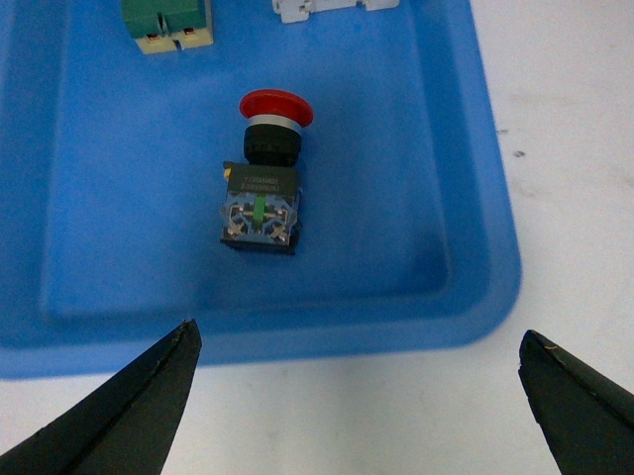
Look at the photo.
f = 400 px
L/R of the green block at x=166, y=16 w.r.t. gripper	left
L/R of the blue tray at x=98, y=198 w.r.t. gripper	left
TCP vertical move in camera frame for the green block at x=166, y=16	up
